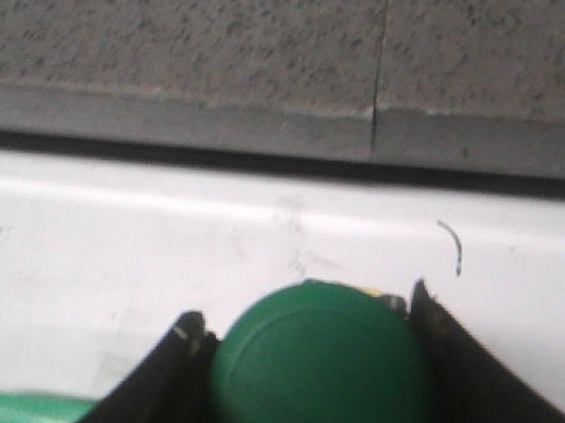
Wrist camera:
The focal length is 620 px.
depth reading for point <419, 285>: 27.3 cm
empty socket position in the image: empty socket not visible
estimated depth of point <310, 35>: 22.1 cm
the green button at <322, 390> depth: 9.4 cm
